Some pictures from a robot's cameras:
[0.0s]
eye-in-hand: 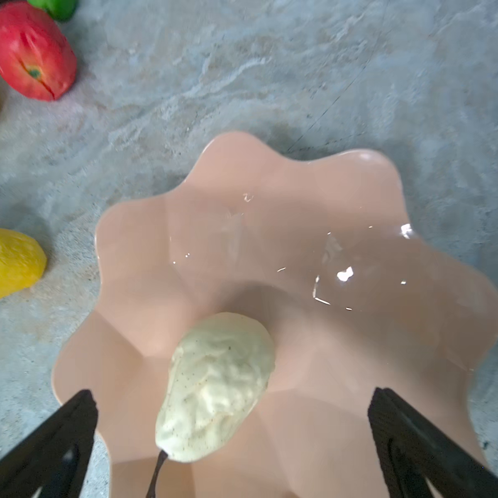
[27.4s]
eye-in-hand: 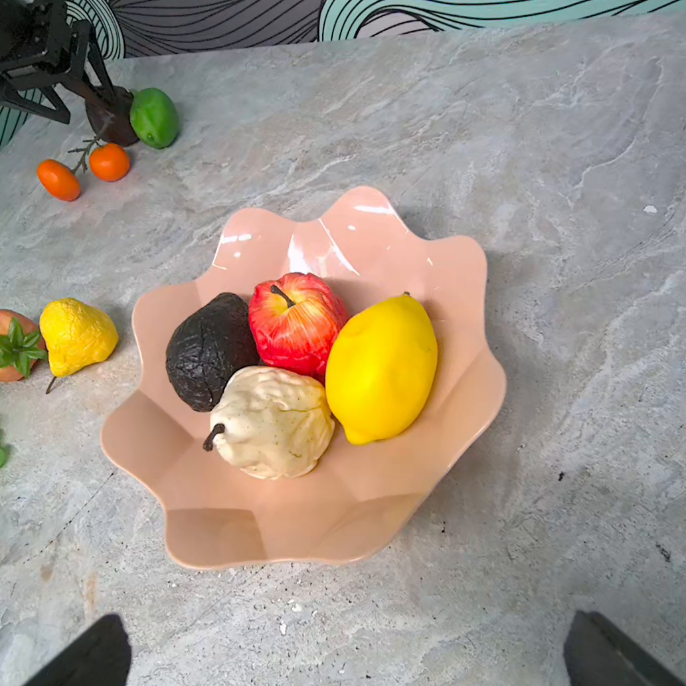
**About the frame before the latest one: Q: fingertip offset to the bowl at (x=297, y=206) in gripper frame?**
2.0 inches to the right, 0.7 inches up and 5.3 inches forward

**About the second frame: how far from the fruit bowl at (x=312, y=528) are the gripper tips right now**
approximately 6.0 inches

